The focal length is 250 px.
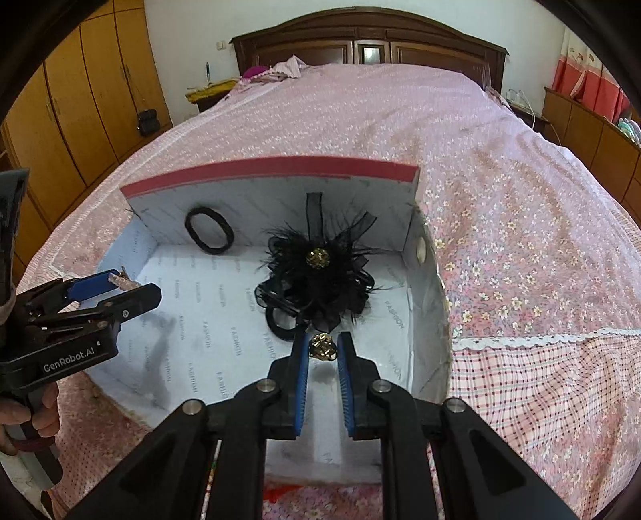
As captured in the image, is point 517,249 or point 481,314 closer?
point 481,314

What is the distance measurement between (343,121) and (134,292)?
489mm

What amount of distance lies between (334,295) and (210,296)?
0.109 meters

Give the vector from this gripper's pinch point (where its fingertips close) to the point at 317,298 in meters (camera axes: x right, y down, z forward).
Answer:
(-0.003, -0.025, 0.011)

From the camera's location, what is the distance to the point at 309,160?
13.7 centimetres

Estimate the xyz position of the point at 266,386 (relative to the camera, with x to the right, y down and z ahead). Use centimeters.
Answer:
(-1.8, 3.6, 7.4)

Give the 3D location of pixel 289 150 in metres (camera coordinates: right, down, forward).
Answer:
(-0.051, -0.201, 0.350)

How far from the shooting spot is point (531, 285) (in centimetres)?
16.0

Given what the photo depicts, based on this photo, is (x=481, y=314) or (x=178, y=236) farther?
(x=178, y=236)

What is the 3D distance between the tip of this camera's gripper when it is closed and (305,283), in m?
0.039

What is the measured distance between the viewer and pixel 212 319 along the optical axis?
0.173 metres

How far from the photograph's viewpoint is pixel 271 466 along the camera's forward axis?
0.110m

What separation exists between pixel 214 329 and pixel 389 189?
0.507ft

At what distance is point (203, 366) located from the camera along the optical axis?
0.151 m

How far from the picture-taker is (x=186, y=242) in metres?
0.233

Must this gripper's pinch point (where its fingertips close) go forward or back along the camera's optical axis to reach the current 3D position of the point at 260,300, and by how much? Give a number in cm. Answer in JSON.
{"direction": "forward", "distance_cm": 4.9}

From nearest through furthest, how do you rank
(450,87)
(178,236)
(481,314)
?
(481,314)
(178,236)
(450,87)

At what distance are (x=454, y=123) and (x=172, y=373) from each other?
2.193 ft

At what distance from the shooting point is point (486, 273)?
172 millimetres

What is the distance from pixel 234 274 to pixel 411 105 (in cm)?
68.0

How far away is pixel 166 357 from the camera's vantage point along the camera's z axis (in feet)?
0.512

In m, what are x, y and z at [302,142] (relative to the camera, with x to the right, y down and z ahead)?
(-0.032, -0.226, 0.367)

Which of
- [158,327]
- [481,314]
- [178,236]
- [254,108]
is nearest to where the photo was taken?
[481,314]

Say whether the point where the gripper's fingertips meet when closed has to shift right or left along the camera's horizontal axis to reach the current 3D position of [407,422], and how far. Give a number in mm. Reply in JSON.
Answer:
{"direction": "right", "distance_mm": 23}

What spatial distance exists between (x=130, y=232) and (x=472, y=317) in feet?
1.072

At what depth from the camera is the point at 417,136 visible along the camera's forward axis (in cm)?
35.0

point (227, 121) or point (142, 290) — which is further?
point (227, 121)
